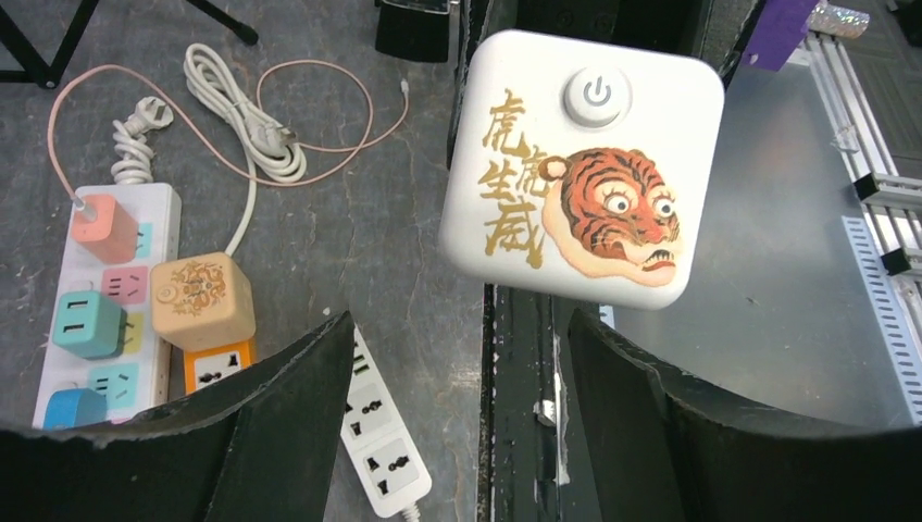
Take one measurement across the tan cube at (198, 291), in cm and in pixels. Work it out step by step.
Physical size ≈ 7.2 cm
Edge pixels: (192, 258), (210, 349)
Size in the image = √((210 - 192)² + (349 - 258)²) = 93 px
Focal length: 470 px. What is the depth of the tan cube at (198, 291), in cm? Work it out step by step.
Distance from the camera = focal length · physical size / size in the image = 470 · 7.2 / 93 = 36.4 cm
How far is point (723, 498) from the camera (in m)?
0.061
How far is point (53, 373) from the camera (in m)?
0.354
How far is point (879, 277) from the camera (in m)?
0.582
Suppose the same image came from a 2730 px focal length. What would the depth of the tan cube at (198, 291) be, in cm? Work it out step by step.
Distance from the camera = focal length · physical size / size in the image = 2730 · 7.2 / 93 = 211.4 cm
